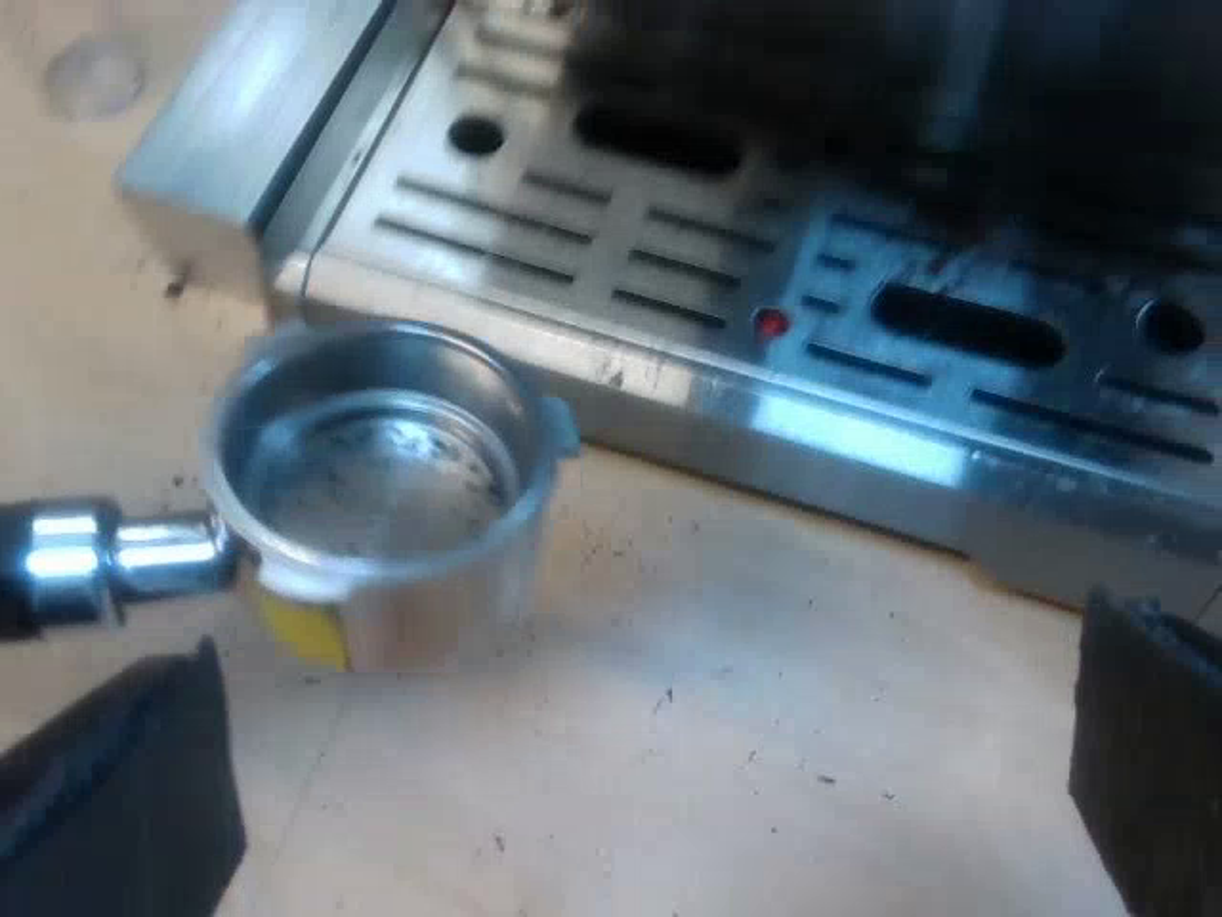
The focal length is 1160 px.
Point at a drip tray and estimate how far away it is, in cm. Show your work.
Location: (846, 339)
Endpoints: (747, 484), (846, 164)
Apparent size = √((846 − 747)² + (484 − 164)²) = 335 px
Physical size ≈ 10.4 cm
Distance from the camera = focal length × physical size ÷ apparent size = 1160 × 10.4 ÷ 335 = 36.0 cm
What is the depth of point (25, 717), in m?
0.358
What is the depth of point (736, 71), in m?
0.385
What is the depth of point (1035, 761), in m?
0.347
